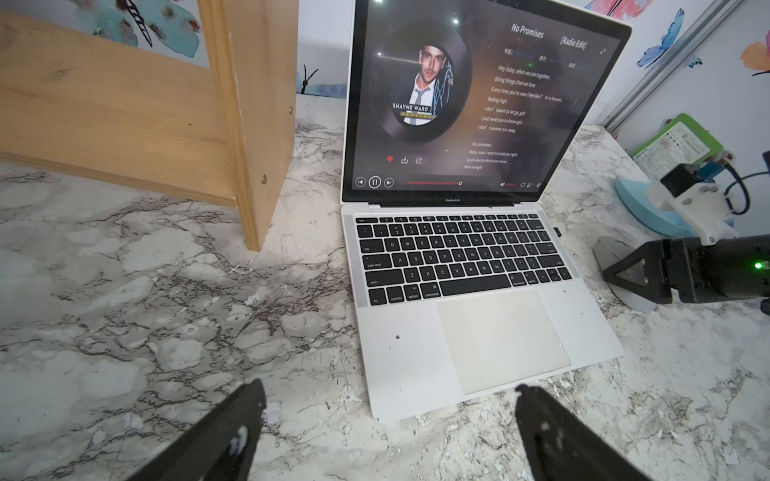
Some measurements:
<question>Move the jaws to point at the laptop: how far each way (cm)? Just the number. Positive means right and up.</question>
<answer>(+8.9, +10.5)</answer>
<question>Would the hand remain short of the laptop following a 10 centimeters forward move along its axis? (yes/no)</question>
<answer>Yes</answer>
